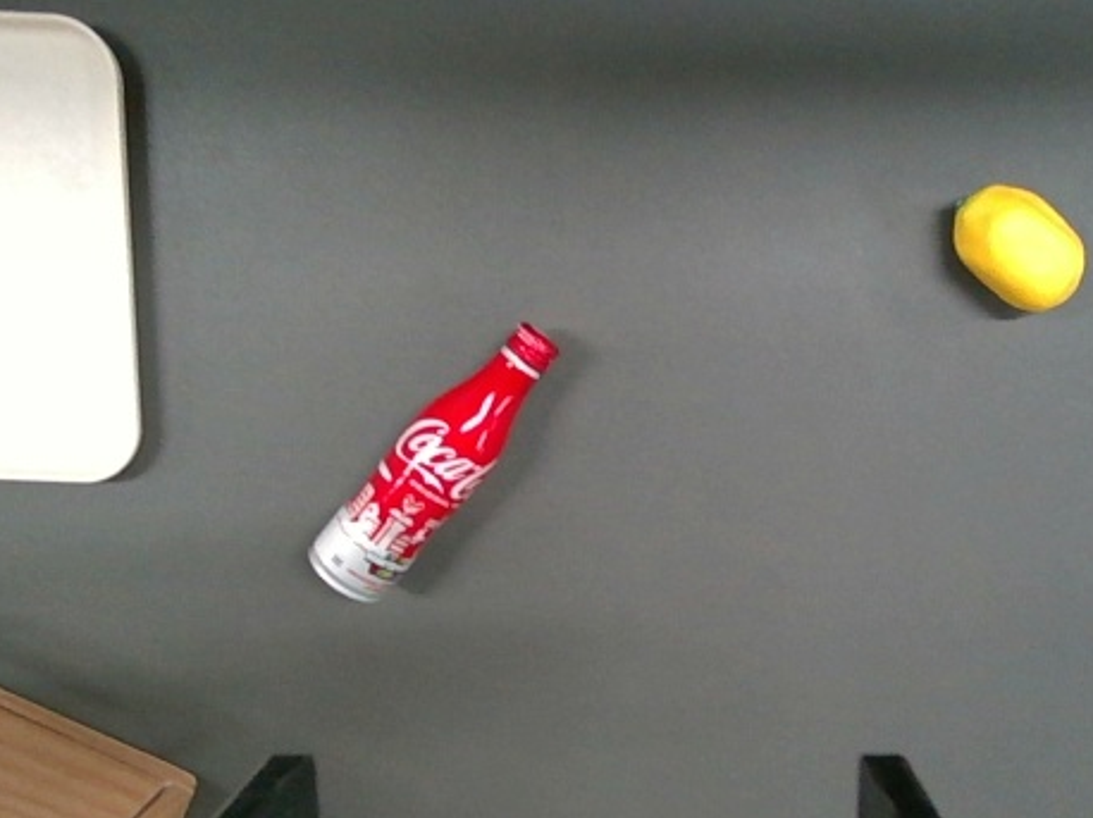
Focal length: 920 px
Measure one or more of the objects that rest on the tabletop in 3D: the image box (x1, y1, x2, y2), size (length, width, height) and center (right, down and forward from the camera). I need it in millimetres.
1. yellow lemon: [952, 184, 1086, 312]; [75, 53, 46]; [267, -94, 515] mm

